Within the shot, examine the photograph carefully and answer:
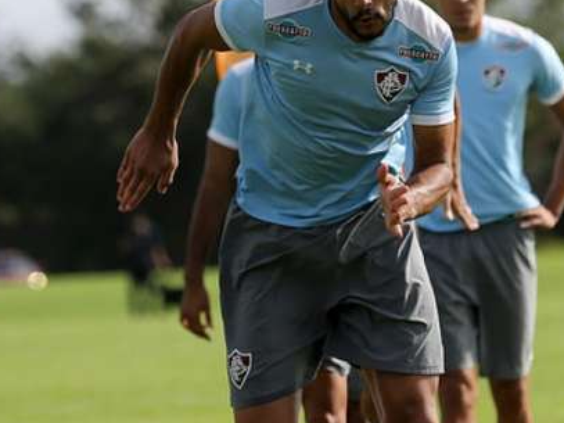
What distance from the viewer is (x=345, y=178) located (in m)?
13.4

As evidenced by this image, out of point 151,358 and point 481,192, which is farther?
point 151,358

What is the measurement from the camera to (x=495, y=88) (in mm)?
18579

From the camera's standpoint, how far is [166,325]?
74065mm

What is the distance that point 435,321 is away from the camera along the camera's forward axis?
1346 centimetres

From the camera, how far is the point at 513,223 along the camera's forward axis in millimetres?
18710

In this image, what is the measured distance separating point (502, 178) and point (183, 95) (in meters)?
5.40

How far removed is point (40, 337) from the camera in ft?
226

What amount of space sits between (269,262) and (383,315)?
1.63 ft

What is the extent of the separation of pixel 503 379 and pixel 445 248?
0.73 m

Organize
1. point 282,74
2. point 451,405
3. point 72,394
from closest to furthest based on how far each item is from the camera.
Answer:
point 282,74 → point 451,405 → point 72,394

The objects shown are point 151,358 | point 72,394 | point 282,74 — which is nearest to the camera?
point 282,74

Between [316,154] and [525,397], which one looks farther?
[525,397]

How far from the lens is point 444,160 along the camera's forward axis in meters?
13.3

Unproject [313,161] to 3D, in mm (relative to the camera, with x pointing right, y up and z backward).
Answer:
(106, 166, -13331)

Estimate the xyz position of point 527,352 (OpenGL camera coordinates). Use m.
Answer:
(1.15, -0.66, -18.73)

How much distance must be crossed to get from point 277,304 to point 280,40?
106cm

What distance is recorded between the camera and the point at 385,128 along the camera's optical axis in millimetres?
13229

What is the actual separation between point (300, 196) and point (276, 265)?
25 cm

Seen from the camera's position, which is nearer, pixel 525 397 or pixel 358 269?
pixel 358 269

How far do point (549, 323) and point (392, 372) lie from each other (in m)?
49.2

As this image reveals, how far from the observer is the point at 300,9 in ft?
42.1

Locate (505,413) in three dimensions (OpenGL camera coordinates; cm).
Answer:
(107, -97, -1907)
